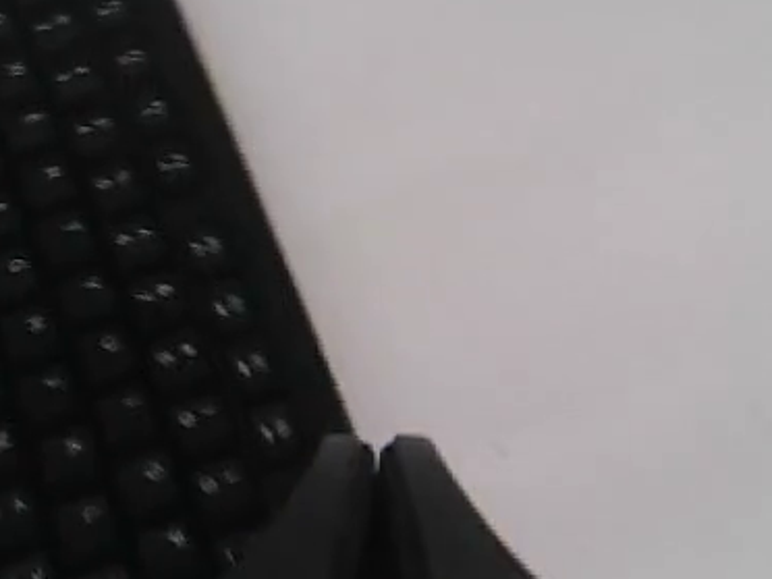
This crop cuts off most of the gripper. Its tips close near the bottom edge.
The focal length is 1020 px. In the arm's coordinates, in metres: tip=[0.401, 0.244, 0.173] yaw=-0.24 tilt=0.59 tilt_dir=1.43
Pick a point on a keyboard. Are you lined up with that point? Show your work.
Keyboard: at (13, 299)
Where the gripper would land: (391, 538)
Error right in the picture ≈ -0.111 m
Error up in the picture ≈ 0.066 m
Picture right, in the arm's axes = (cos(yaw), sin(yaw)) = (cos(-0.24), sin(-0.24)) = (0.971, -0.238)
Picture up, in the arm's axes = (-sin(yaw), cos(yaw)) = (0.238, 0.971)
Move = error right × picture right + error up × picture up = -0.111 × (0.971, -0.238) + 0.066 × (0.238, 0.971) = (-0.092, 0.091) m
Goal = tip + move = (0.401, 0.244) + (-0.092, 0.091) = (0.309, 0.335) m
Distance to move = √((-0.092)² + 0.091²) = 0.129 m
Lined up (within 0.02 m)? 0.129 ≥ 0.02, so no
